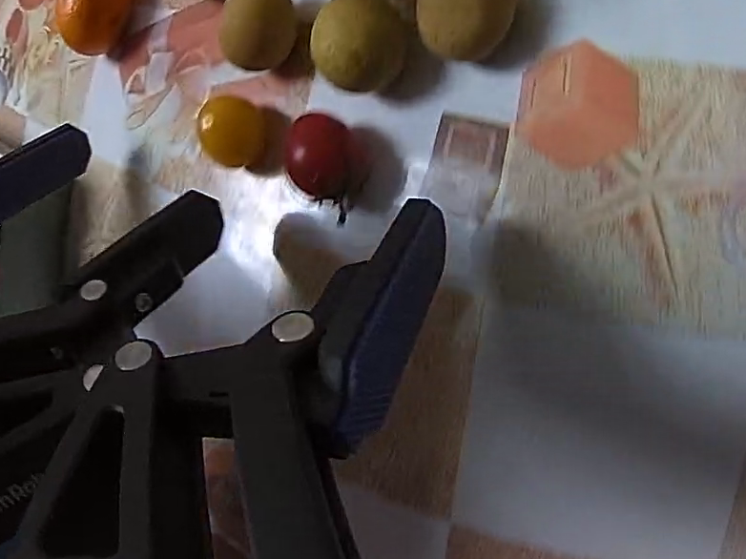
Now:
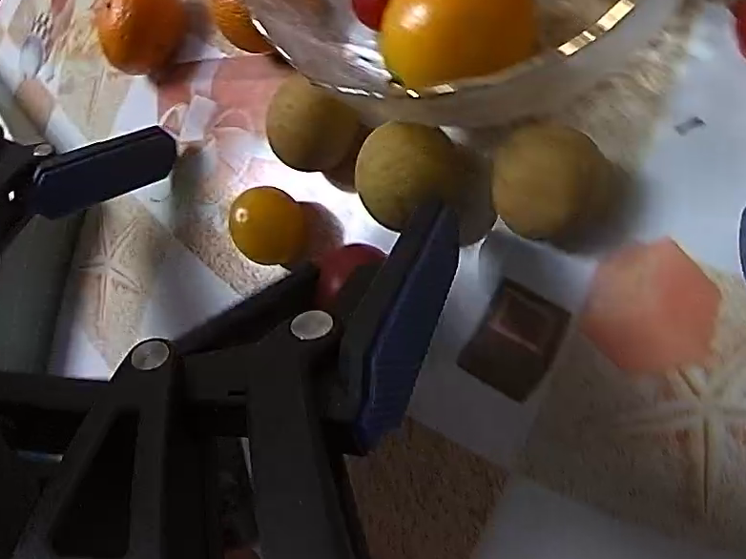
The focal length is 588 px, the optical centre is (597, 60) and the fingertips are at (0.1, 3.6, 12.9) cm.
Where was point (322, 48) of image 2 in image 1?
out of view
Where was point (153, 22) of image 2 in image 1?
out of view
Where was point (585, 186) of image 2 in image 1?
out of view
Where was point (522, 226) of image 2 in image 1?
[445, 41]
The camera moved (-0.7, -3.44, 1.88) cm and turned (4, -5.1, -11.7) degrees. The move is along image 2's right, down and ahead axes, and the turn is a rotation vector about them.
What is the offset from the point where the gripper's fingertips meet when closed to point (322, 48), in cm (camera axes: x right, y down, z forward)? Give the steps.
In image 1: out of view, so can't triangulate
Estimated depth ≈ 12.9 cm
Right of the camera ≈ -6.5 cm
Down from the camera ≈ -0.3 cm
Offset = (right, down, depth) - fingertips = (-6.5, -0.3, 12.9) - (0.1, 3.6, 12.9) = (-6.6, -3.9, 0.0) cm
Would closing now pinch that exact spot? no
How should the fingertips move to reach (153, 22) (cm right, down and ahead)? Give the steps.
In image 1: out of view, so can't triangulate
Estimated depth ≈ 16.4 cm
Right of the camera ≈ -15.7 cm
Down from the camera ≈ -1.3 cm
Offset = (right, down, depth) - fingertips = (-15.7, -1.3, 16.4) - (0.1, 3.6, 12.9) = (-15.8, -4.9, 3.5) cm
Would closing now pinch that exact spot? no
